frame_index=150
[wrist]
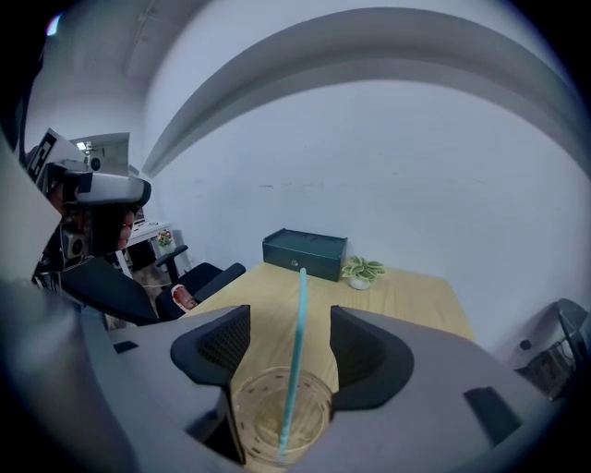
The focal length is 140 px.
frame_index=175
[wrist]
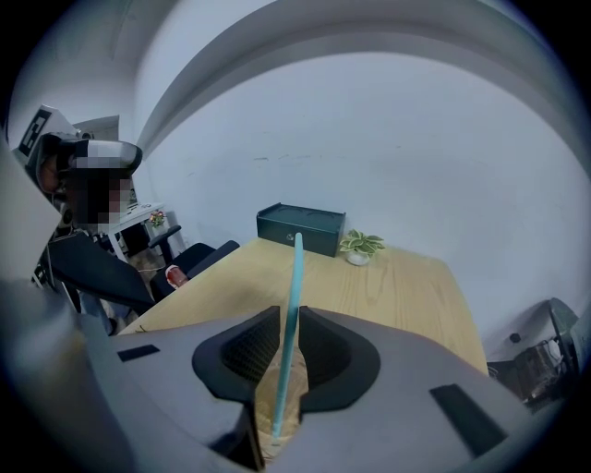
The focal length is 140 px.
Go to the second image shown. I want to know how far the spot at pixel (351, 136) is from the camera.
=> about 13.0 in
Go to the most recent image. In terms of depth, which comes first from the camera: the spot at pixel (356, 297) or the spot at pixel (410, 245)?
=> the spot at pixel (356, 297)
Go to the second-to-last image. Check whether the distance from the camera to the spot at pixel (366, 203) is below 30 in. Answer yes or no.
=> yes
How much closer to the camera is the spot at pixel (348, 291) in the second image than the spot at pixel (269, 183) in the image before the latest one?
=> 10.8 in
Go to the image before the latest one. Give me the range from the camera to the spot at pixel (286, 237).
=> about 18.8 in
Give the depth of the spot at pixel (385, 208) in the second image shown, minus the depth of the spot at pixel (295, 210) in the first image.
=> -5.7 in
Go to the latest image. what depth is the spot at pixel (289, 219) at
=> about 15.8 in
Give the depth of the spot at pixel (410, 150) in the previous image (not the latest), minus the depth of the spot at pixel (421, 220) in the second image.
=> -1.8 in
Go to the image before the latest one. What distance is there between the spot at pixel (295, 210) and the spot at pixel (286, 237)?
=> about 4.5 in
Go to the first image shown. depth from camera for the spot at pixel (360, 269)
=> about 11.9 in
